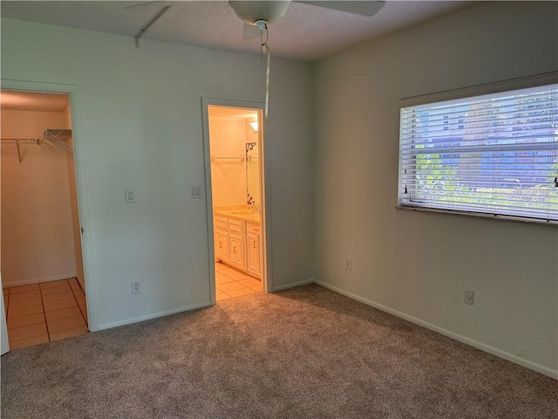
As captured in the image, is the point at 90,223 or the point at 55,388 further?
the point at 90,223

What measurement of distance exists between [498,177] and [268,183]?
2.10 m

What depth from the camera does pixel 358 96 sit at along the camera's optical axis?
3.46 m

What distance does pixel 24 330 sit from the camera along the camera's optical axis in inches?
124

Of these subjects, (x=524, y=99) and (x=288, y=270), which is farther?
(x=288, y=270)

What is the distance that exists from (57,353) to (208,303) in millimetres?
1311

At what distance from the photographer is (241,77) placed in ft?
11.7

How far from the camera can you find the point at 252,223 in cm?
437

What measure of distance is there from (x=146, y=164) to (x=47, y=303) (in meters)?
2.01

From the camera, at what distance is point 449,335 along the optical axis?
286 cm

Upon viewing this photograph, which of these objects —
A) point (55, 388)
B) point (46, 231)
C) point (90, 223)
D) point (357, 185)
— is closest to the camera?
point (55, 388)

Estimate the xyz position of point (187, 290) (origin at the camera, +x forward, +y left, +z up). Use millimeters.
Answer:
(3480, 871, -771)

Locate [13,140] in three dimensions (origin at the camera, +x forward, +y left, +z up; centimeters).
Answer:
(436, 318, 82)

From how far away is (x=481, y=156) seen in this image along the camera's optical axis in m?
2.58

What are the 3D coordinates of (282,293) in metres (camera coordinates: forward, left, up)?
(3.92, -0.04, -0.91)

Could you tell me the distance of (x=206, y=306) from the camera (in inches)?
141

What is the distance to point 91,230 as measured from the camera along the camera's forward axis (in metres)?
3.00

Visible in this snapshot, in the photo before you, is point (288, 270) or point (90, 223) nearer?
point (90, 223)

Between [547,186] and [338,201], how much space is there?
1.86m

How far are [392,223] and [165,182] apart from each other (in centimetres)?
207

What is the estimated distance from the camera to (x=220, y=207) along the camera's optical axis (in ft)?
18.6

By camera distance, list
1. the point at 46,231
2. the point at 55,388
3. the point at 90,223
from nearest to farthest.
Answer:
the point at 55,388, the point at 90,223, the point at 46,231

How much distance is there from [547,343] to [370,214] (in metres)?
1.62
